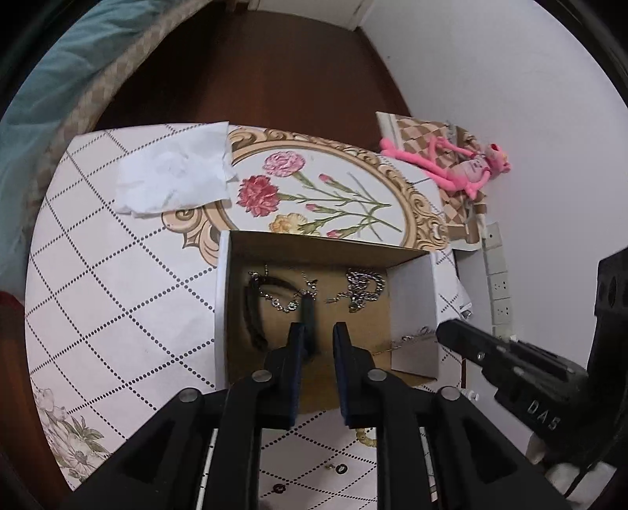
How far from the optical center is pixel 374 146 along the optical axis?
96.9cm

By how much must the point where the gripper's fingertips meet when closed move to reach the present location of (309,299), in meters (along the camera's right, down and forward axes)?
(-0.005, -0.004, 0.091)

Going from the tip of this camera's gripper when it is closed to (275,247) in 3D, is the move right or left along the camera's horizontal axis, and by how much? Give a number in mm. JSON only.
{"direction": "left", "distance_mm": 31}

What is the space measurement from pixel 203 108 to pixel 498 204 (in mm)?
1152

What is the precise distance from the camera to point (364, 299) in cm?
24.7

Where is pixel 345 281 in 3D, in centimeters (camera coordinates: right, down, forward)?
(3.1, 1.5, 24.5)

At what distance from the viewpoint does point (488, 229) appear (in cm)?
69.2

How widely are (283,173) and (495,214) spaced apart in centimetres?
78.4

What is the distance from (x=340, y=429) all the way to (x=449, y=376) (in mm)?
172

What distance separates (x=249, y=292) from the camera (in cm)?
20.9

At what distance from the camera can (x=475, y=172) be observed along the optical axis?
0.618 m

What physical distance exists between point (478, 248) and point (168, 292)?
2.910ft

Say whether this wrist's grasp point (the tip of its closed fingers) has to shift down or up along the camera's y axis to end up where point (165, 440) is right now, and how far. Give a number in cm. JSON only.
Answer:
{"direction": "down", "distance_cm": 1.8}

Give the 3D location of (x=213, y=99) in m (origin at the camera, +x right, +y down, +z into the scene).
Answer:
(-0.416, -0.678, 0.742)

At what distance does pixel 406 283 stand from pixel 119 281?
11.11 inches

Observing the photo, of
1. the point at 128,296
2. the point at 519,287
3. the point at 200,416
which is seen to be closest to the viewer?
the point at 200,416

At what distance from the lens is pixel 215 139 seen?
21.4 cm

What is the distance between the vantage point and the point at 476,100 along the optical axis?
625mm

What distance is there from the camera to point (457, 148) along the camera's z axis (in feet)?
2.206

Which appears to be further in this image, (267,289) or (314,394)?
(267,289)

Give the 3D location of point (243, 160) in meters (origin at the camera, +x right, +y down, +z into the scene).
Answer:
(-0.079, -0.117, 0.239)

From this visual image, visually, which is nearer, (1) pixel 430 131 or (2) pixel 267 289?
(2) pixel 267 289

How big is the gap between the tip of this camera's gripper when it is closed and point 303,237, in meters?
0.066

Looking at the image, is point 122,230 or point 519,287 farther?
point 519,287

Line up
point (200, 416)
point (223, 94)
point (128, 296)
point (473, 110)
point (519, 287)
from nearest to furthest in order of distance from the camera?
point (200, 416)
point (128, 296)
point (519, 287)
point (473, 110)
point (223, 94)

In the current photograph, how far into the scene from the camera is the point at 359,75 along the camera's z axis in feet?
3.636

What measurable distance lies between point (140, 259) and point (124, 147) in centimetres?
14.8
